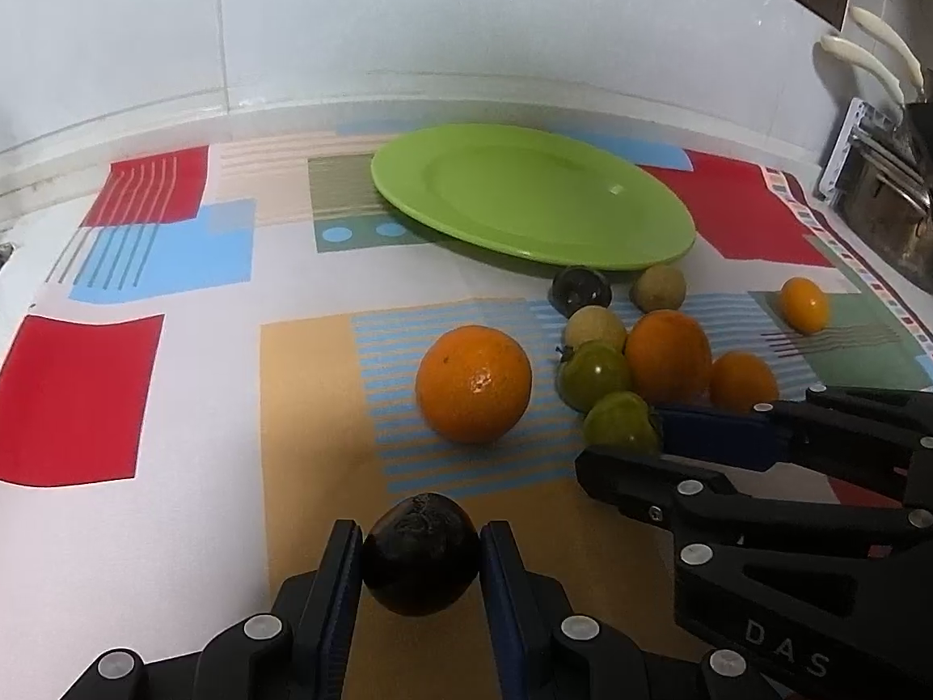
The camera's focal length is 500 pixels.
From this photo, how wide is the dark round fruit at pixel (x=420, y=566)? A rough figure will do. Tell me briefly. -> The real width of the dark round fruit at pixel (x=420, y=566) is roughly 29 mm.
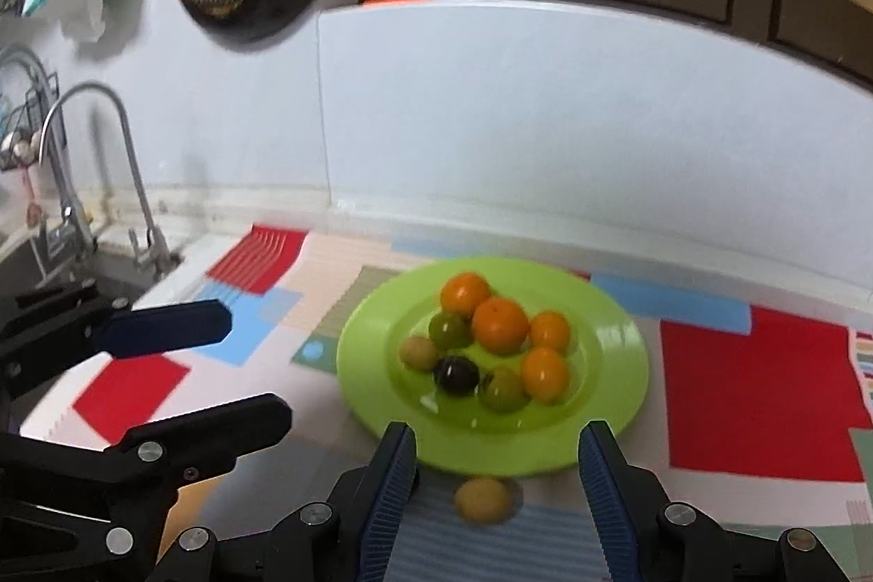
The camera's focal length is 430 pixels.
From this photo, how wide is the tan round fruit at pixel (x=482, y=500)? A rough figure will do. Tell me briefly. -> The real width of the tan round fruit at pixel (x=482, y=500) is roughly 31 mm.
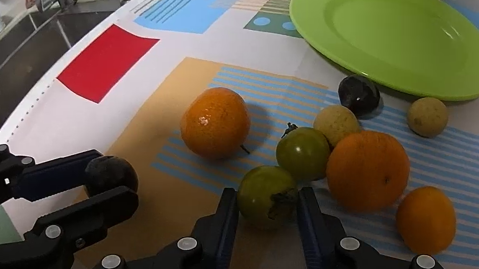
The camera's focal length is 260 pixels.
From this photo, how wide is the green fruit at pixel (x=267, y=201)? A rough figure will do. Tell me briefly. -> The real width of the green fruit at pixel (x=267, y=201) is roughly 26 mm.
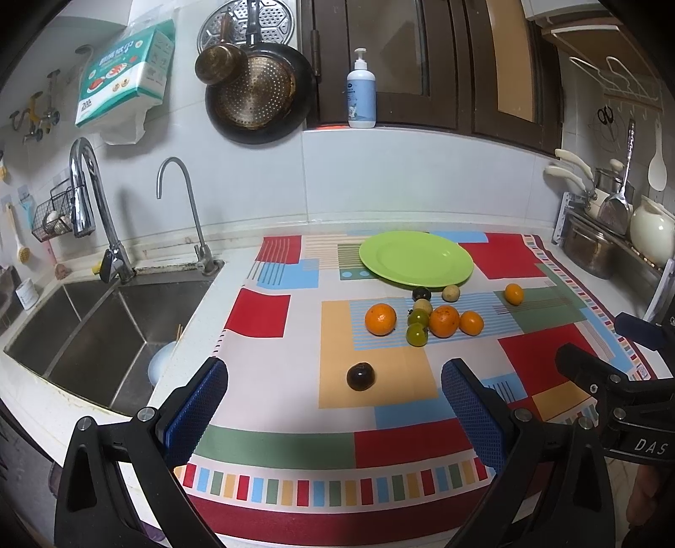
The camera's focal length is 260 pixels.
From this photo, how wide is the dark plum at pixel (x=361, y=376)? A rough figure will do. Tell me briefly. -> The real width of the dark plum at pixel (x=361, y=376) is roughly 30 mm.
